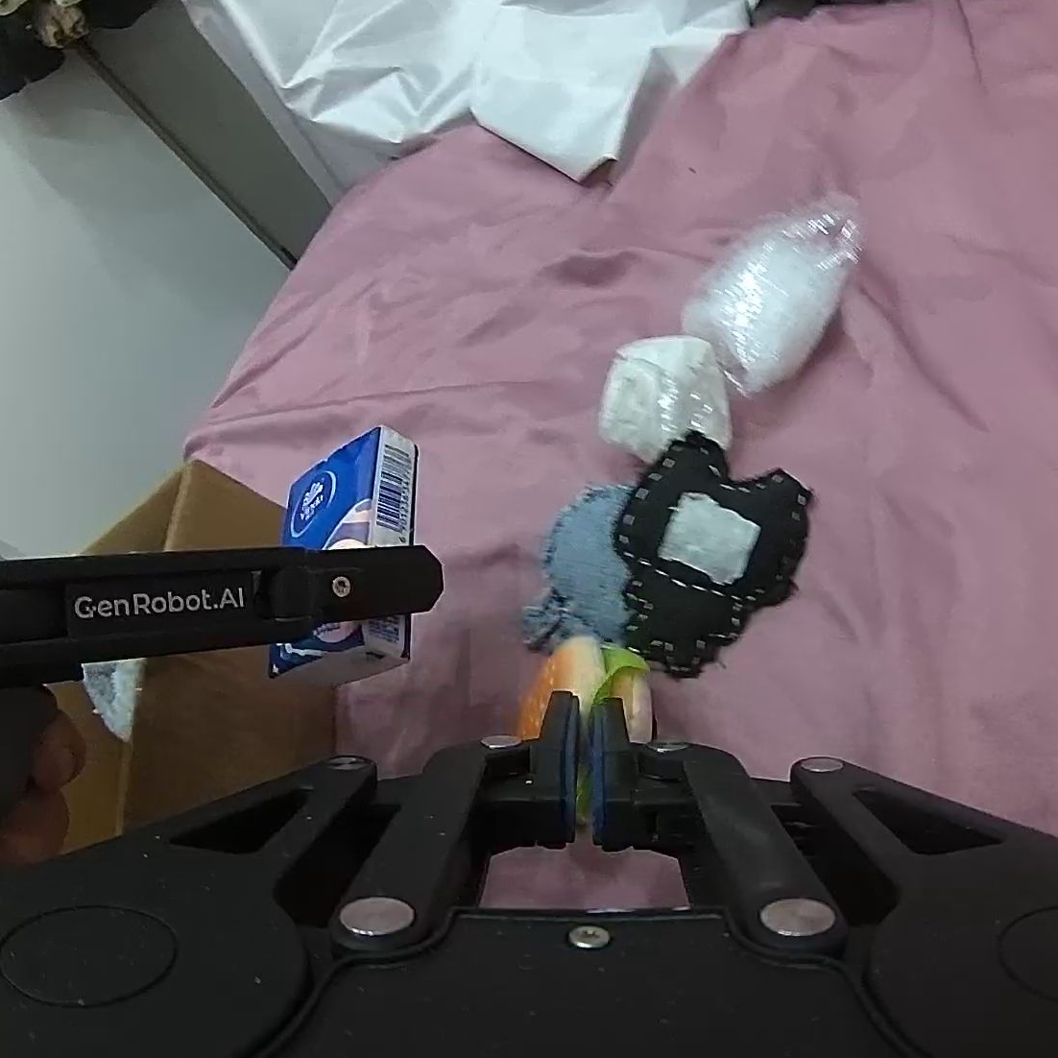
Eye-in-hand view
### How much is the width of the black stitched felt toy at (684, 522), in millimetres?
58mm.

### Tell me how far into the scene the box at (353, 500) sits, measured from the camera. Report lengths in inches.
8.3in.

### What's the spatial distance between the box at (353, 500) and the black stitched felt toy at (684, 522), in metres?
0.100m.

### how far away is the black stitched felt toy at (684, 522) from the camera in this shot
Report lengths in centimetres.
21.5cm.

